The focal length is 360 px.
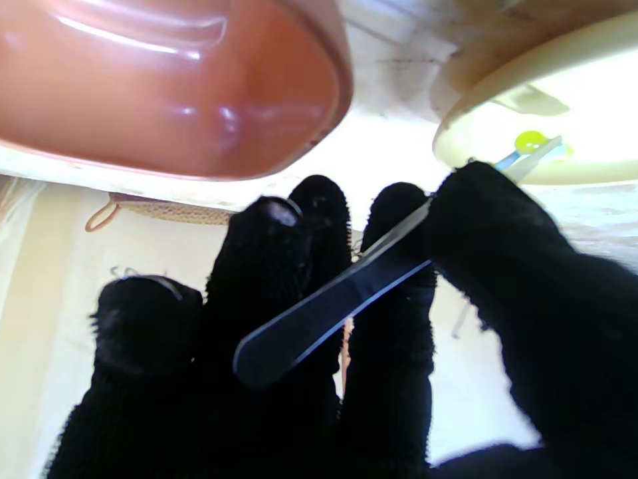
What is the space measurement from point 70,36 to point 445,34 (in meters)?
0.10

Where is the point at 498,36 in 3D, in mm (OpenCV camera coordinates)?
(49, -55, 103)

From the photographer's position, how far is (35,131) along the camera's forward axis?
0.10m

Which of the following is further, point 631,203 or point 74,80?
point 631,203

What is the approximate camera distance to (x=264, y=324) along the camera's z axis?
0.07 meters

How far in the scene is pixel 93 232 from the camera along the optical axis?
1.038 feet

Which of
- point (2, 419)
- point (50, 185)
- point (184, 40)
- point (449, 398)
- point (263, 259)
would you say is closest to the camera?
point (263, 259)

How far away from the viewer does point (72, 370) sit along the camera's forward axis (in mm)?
282

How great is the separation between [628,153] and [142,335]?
6.87 inches

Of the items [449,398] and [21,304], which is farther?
[449,398]

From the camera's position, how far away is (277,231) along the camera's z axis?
3.00 inches

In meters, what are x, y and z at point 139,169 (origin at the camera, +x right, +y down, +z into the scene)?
(-0.060, -0.023, 0.116)

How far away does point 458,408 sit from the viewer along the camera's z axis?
0.46 metres

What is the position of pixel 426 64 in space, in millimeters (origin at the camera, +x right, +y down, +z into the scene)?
(33, -55, 116)

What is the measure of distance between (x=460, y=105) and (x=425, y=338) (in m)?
0.07

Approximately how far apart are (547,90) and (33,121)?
154 millimetres

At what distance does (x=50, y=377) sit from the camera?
273 millimetres

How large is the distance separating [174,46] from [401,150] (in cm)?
12.2

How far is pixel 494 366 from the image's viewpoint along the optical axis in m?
0.51

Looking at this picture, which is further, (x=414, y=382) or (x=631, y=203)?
(x=631, y=203)

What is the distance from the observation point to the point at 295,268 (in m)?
0.08

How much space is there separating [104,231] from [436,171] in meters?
0.29

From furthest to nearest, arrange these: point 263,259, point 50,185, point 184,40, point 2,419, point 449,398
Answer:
1. point 449,398
2. point 50,185
3. point 2,419
4. point 184,40
5. point 263,259
